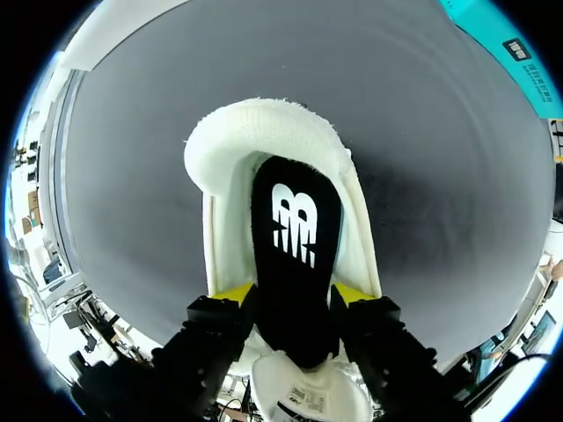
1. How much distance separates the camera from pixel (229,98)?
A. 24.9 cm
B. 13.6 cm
B. 13.6 cm
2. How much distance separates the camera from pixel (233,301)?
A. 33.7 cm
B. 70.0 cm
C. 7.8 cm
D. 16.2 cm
C. 7.8 cm
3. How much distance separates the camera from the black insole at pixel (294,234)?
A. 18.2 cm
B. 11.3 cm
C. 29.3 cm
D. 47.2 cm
B. 11.3 cm
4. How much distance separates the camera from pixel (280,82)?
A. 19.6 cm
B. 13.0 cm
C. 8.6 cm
B. 13.0 cm
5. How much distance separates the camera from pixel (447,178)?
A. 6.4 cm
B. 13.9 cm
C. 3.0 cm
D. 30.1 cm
B. 13.9 cm
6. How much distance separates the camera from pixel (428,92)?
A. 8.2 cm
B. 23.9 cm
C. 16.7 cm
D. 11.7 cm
D. 11.7 cm
